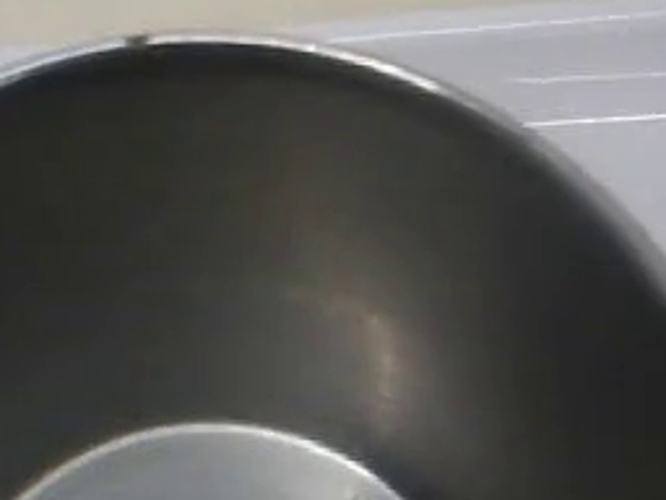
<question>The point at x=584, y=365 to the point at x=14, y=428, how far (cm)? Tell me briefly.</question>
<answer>The real-world distance between the point at x=584, y=365 and the point at x=14, y=428 is approximately 5.0 cm.</answer>
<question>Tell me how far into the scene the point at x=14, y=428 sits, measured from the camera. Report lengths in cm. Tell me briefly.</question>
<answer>Seen from the camera, the point at x=14, y=428 lies at a depth of 11.7 cm.</answer>
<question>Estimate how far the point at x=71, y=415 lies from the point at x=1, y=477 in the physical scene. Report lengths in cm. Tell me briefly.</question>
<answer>From the point at x=1, y=477 to the point at x=71, y=415 it is 0.8 cm.</answer>
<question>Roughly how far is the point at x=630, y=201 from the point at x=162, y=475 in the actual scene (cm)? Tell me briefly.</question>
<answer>The Euclidean distance from the point at x=630, y=201 to the point at x=162, y=475 measures 11.6 cm.</answer>
